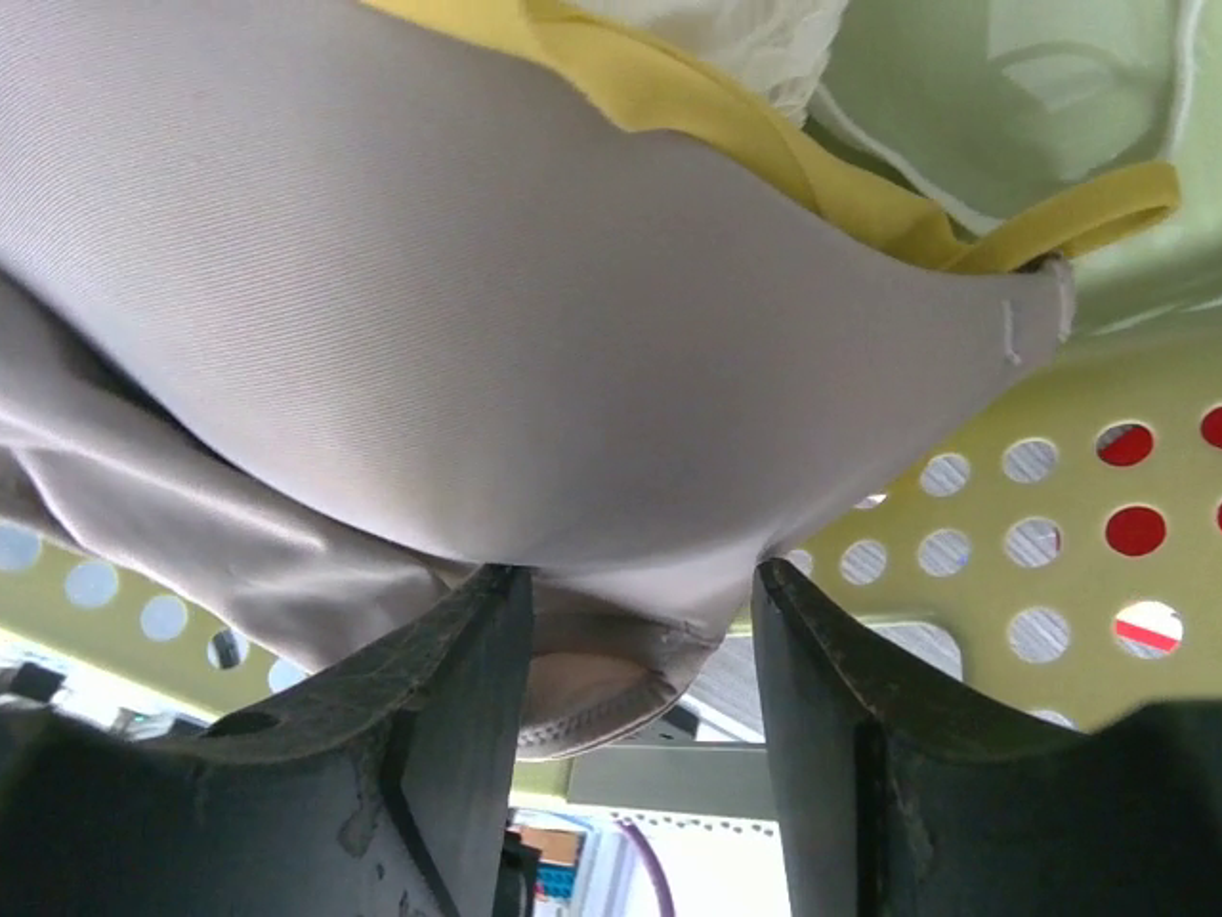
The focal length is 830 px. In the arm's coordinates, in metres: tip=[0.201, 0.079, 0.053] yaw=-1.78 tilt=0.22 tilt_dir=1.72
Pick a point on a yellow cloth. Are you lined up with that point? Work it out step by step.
Yellow cloth: pixel (646, 85)
Going straight down, the gripper lands at: (639, 568)
Offset right in the image ~ 0.001 m
Offset up in the image ~ 0.088 m
Image right, in the arm's axes = (cos(yaw), sin(yaw)) = (cos(-1.78), sin(-1.78)) = (-0.208, -0.978)
Image up, in the arm's axes = (-sin(yaw), cos(yaw)) = (0.978, -0.208)
Move = offset right * image right + offset up * image up = 0.001 * (-0.208, -0.978) + 0.088 * (0.978, -0.208) = (0.086, -0.019) m
Target = tip + move = (0.201, 0.079) + (0.086, -0.019) = (0.287, 0.060) m
Length of the move = sqrt(0.086**2 + (-0.019)**2) = 0.088 m
Lined up (within 0.02 m)? 0.088 >= 0.02, so no
